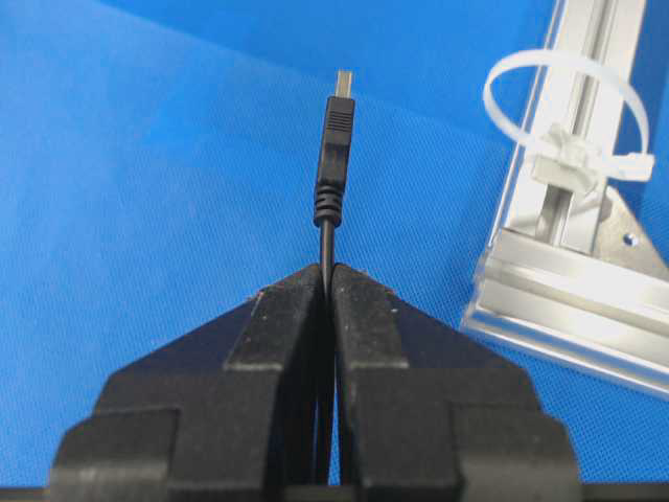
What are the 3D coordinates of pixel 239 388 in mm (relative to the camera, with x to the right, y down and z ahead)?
(-10, 14, 76)

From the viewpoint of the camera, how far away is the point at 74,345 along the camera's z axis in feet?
0.759

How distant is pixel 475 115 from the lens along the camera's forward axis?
0.267 metres

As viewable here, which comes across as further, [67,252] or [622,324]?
[67,252]

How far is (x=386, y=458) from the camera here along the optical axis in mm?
67

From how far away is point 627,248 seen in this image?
22.1 cm

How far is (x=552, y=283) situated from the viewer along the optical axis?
215 mm

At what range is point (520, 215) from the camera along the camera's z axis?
219mm

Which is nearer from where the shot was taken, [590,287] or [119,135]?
[590,287]

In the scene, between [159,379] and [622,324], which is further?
[622,324]

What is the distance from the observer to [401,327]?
4.04 inches

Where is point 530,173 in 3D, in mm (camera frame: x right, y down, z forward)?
(66, -29, 224)

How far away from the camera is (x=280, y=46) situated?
0.910ft

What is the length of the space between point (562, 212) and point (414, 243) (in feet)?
0.174

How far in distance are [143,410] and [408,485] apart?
0.029m

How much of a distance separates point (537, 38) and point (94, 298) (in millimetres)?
203

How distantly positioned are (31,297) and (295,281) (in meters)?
0.139

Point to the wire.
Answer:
(335,157)
